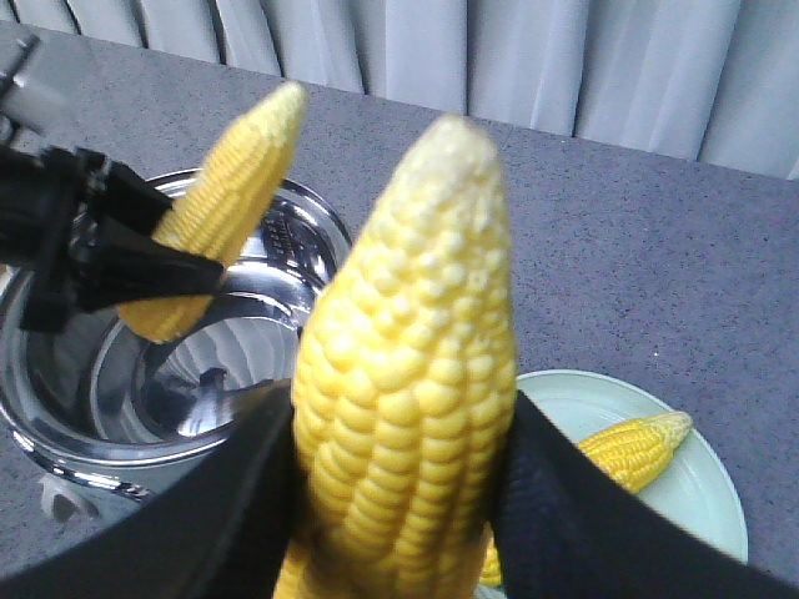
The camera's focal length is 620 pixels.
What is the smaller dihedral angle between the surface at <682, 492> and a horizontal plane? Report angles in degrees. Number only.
3
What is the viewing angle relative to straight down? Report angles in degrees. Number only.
38
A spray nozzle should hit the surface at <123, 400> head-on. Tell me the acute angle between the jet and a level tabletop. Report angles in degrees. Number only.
36
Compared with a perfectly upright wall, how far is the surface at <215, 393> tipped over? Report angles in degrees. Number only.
88
